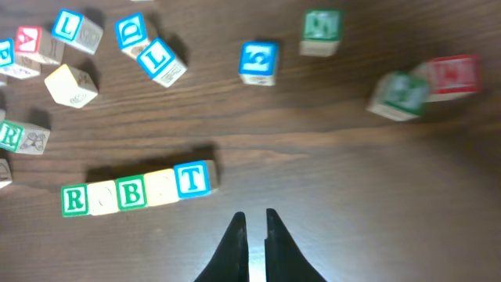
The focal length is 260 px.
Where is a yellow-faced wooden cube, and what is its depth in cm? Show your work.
Pixel: (159, 179)
Opposite edges: (157, 170), (164, 204)
Apparent size = sqrt((164 - 157)**2 + (204 - 170)**2) = 35 px
Actual size ~ 3.1 cm
Distance from the camera = focal length * actual size / apparent size = 260 * 3.1 / 35 = 23.0 cm
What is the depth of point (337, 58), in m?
0.245
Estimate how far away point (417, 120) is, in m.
0.229
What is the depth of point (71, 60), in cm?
29.4
